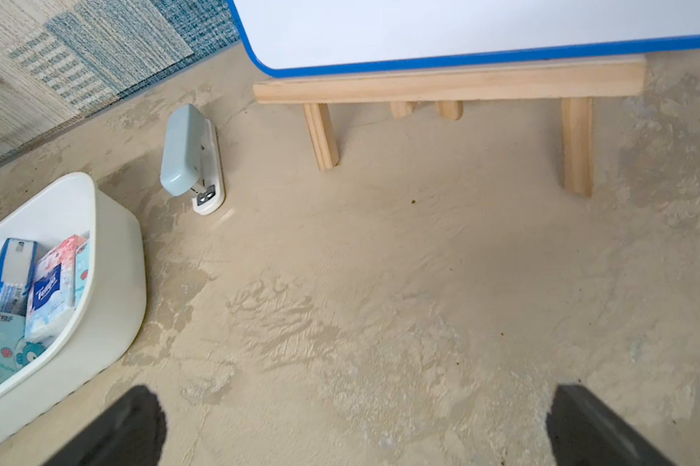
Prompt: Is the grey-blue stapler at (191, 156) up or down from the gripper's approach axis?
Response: Down.

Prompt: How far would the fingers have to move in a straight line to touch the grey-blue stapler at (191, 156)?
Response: 11.8 in.

